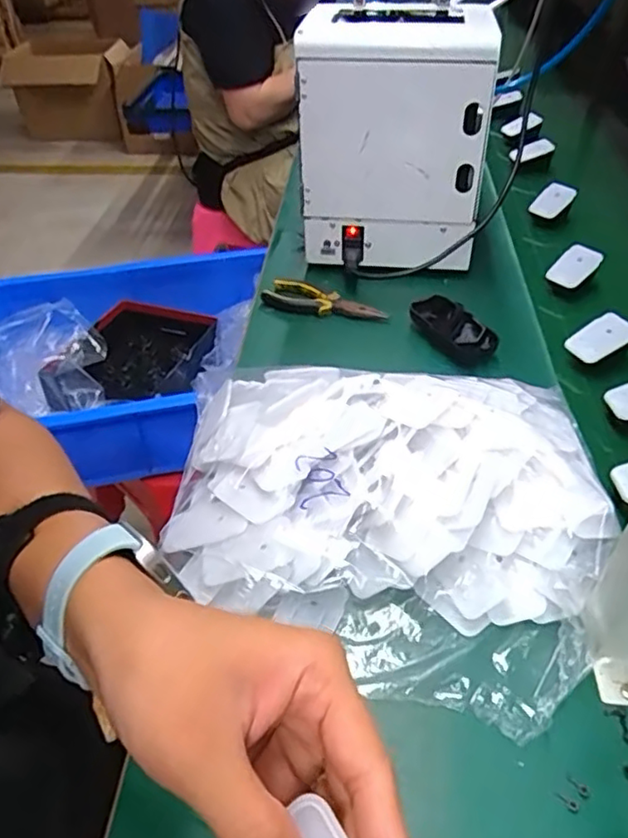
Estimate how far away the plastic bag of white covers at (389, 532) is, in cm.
50.4
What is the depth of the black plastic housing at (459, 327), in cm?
69.2
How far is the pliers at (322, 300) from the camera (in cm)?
74.3
